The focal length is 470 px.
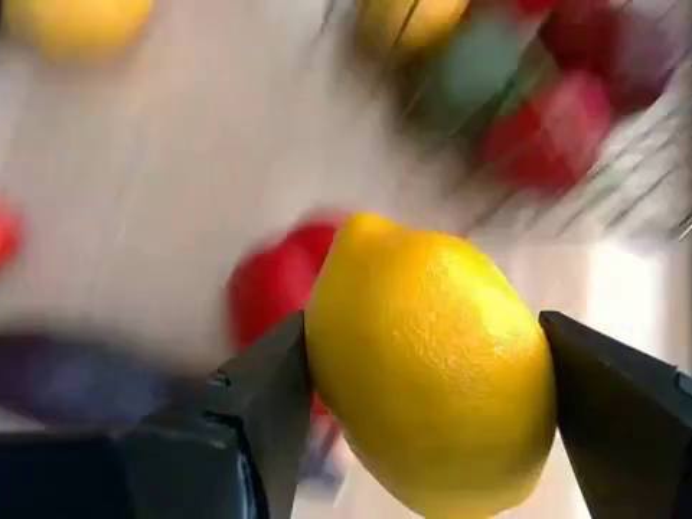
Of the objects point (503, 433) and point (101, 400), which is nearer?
point (503, 433)

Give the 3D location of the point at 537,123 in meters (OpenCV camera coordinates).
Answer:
(0.101, -0.072, 0.242)

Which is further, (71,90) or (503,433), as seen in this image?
(71,90)

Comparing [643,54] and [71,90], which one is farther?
[643,54]

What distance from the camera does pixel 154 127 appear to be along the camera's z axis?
0.245 m

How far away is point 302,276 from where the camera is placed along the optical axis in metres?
0.182

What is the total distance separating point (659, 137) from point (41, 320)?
1.358 ft

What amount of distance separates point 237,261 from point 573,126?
7.46 inches

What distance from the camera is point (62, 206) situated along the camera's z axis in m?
0.227

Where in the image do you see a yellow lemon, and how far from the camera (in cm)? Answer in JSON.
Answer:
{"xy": [431, 359], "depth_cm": 8.0}

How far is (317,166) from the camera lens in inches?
10.41

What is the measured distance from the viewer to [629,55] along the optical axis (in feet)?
0.846

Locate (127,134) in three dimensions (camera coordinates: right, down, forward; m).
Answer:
(-0.108, -0.062, 0.240)

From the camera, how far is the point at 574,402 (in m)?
0.088

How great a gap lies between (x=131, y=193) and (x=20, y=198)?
0.151 feet

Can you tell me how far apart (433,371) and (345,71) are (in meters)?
0.240

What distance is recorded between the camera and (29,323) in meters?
0.216

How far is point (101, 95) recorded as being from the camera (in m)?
0.240
